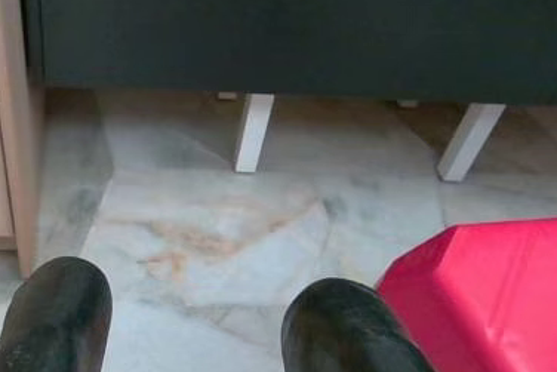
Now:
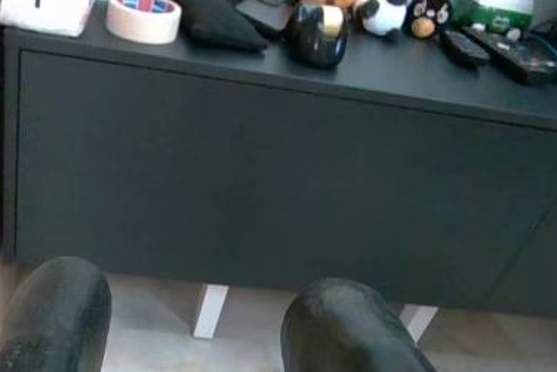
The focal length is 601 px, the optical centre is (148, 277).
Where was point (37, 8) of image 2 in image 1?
out of view
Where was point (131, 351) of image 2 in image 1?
[172, 189]
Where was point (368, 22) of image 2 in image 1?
out of view
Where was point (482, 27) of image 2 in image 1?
out of view
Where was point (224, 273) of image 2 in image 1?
[269, 79]
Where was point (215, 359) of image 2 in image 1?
[261, 191]
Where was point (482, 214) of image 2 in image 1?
out of view
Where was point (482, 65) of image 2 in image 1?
out of view
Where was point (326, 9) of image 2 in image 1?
out of view
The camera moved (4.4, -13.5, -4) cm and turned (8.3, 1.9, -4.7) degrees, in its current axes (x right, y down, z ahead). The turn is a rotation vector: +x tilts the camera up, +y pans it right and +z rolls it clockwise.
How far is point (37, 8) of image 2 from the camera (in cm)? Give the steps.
In image 1: out of view, so can't triangulate
Depth ≈ 67.3 cm
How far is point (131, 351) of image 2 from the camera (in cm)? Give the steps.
In image 1: (172, 189)
Lens distortion: small
Corrected for the turn = (172, 189) rotated by (-8.3, -1.9, 4.7) degrees = (155, 278)
Disparity in y = 278 − 351 = -73 px
Pixels from centre = 278 − 277 = 1 px
Depth = (focal length × move down − pixels from centre × move ahead) / disparity = (601 × (-13.5) − 1 × (-4)) / (-73) = (-8113.5 − (-4)) / (-73) = -8109.5 / (-73) = 111.1 cm
